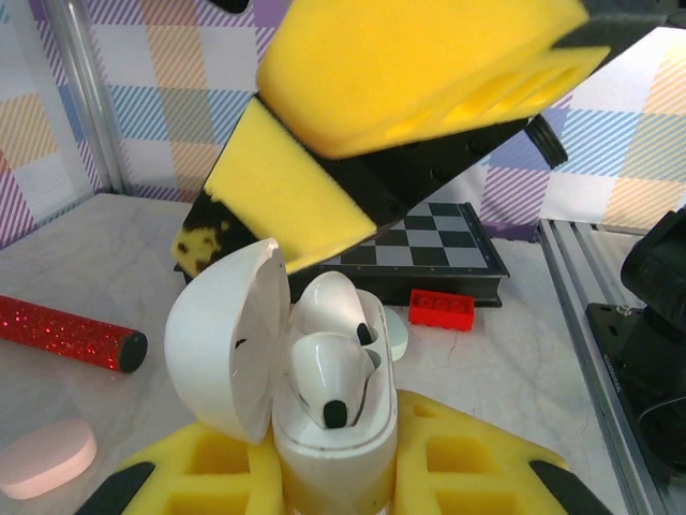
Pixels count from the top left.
(1) does moving the charging case near 229,337 to the red toy brick near 432,308 mean bringing it closer to the camera or farther from the camera?
Solution: farther
(2) does moving the pink pebble-shaped case near 44,460 to the red toy brick near 432,308 mean bringing it closer to the camera or farther from the camera?
Solution: farther
(3) The red glitter cylinder stays put; if you carried the red toy brick near 432,308 there, would you move it right or left across the image?
Solution: left
(4) From the viewpoint of the camera, is the pink pebble-shaped case near 44,460 to the right or left of the charging case near 229,337?
Solution: left
(5) Does the red toy brick near 432,308 measure under 0.02 m across? Write 1 for yes and 0 for no.
Solution: 0
